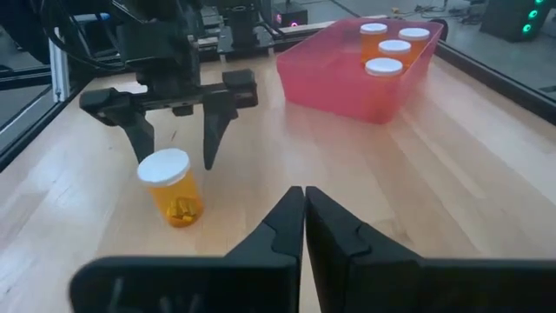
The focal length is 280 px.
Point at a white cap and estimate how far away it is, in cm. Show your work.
Location: (162, 169)
Endpoints: (138, 167), (189, 167)
Apparent span = 189 − 138 = 51 px
Actual span ≈ 4.6 cm
Depth = focal length × actual span ÷ apparent span = 280 × 4.6 ÷ 51 = 25.3 cm
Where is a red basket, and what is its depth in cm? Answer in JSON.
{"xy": [328, 85], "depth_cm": 39.0}
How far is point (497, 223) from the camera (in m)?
0.247
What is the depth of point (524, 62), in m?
2.461
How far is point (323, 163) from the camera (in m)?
0.331
